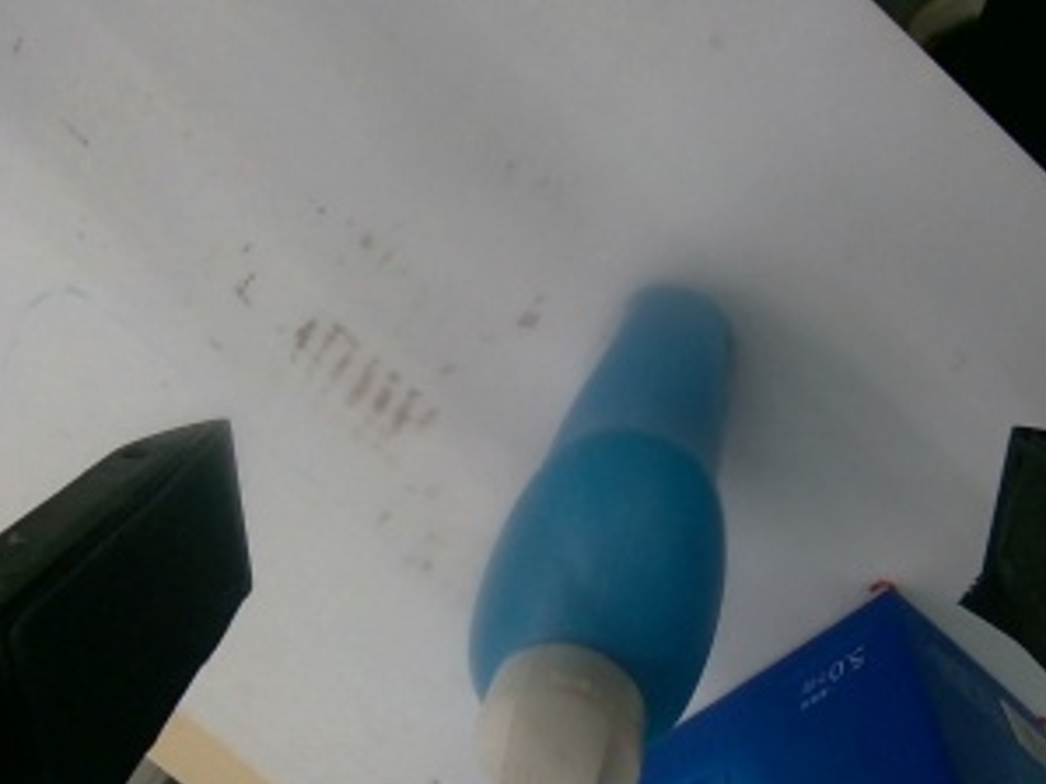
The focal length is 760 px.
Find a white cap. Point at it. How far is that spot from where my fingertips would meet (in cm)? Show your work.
Where the fingertips would meet: pixel (601, 436), depth: about 11.2 cm
White cap: pixel (561, 733), depth: about 13.9 cm
Forward = object depth - fingertip depth = 13.9 - 11.2 = 2.7 cm
Right of the fingertips: about -0.5 cm
Down from the fingertips: about 5.6 cm
Straight-line distance = sqrt(forward^2 + right^2 + down^2) = sqrt(2.7^2 + (-0.5)^2 + 5.6^2) = 6.2 cm
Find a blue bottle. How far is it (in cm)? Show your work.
Location: (599, 586)
Opposite edges: (509, 525), (718, 585)
Apparent size = sqrt((718 - 509)^2 + (585 - 525)^2) = 217 px
Actual size: about 4.6 cm
Distance from the camera = focal length * actual size / apparent size = 760 * 4.6 / 217 = 16.1 cm
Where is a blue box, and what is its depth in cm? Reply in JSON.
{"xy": [872, 726], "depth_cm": 27.4}
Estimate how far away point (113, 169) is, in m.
0.335
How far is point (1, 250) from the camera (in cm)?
36.6
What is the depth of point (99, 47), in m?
0.316
